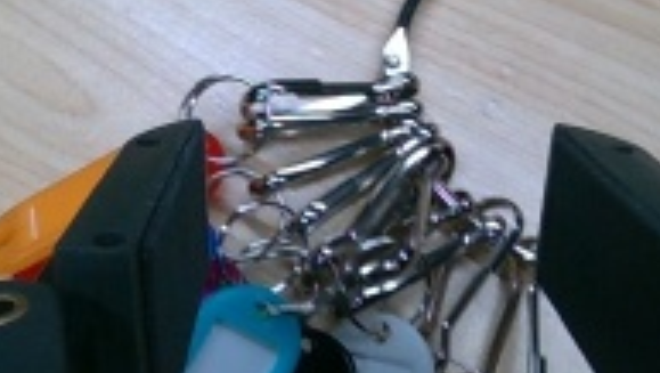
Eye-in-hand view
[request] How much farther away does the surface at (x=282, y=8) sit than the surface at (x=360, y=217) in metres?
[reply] 0.032
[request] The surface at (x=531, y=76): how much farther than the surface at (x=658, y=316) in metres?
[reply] 0.092
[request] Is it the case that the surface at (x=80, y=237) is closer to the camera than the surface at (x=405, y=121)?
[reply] yes
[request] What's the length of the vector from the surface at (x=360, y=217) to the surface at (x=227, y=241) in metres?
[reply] 0.028
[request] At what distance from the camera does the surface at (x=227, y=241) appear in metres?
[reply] 0.147
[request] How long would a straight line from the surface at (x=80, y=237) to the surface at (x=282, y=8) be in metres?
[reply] 0.109
